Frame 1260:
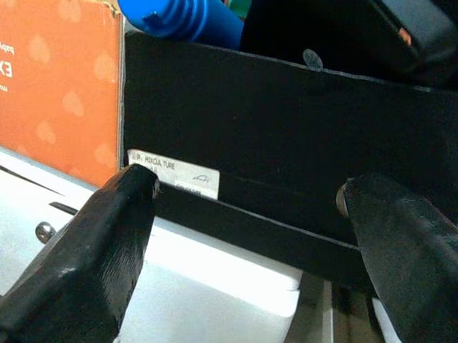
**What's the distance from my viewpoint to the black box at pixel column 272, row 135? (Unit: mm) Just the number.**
142

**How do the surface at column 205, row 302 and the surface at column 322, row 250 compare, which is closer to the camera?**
surface at column 322, row 250

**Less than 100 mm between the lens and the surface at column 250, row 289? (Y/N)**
N.

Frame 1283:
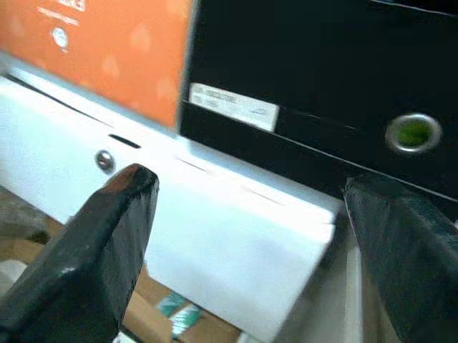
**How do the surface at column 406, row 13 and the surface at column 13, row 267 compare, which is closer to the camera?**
surface at column 406, row 13

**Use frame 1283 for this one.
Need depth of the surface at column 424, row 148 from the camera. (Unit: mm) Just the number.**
158

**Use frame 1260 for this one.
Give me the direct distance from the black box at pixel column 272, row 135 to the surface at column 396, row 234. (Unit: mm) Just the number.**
81

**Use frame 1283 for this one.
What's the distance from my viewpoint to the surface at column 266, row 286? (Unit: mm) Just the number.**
244

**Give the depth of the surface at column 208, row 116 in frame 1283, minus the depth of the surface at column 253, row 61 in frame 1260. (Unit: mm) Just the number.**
82

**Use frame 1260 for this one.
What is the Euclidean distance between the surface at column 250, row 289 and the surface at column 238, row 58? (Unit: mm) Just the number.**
143

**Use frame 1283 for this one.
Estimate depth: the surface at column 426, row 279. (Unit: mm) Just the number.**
60

